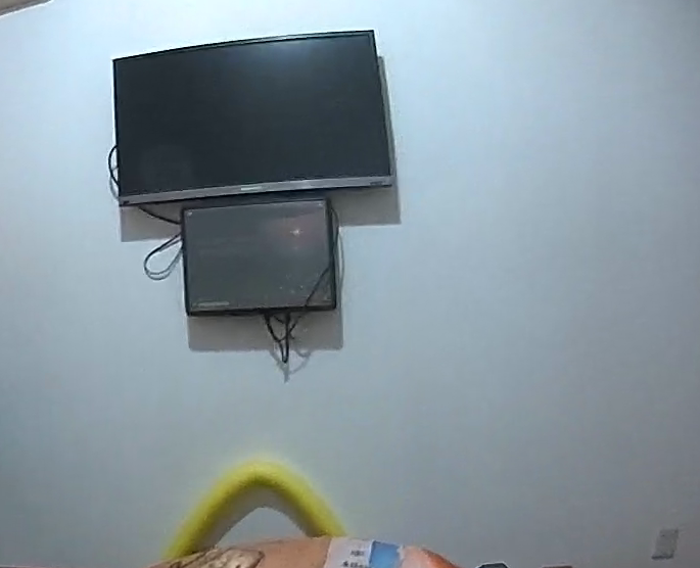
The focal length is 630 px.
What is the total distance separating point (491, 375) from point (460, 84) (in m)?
0.800

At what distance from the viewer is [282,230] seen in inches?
63.51

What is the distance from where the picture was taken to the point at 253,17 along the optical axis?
171.9 centimetres

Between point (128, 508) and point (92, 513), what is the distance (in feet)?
0.384

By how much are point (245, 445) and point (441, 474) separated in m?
0.550

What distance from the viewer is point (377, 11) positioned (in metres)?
1.724

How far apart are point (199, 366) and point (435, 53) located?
111.0 cm

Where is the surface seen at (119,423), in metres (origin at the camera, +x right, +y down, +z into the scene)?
(-0.645, 0.388, 1.662)

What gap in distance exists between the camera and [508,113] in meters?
1.716

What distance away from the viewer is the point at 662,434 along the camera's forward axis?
66.65 inches

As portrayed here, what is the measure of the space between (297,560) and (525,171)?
4.133ft

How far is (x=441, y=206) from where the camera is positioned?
5.582 feet

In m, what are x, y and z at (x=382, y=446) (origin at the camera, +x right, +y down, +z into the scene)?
(0.096, 0.433, 1.676)

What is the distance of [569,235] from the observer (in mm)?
1705

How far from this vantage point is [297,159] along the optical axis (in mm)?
1627

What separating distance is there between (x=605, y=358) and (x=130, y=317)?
4.411 feet

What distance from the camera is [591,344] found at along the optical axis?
169.5cm

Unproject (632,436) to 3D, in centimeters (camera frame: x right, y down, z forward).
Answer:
(84.7, 39.6, 169.1)
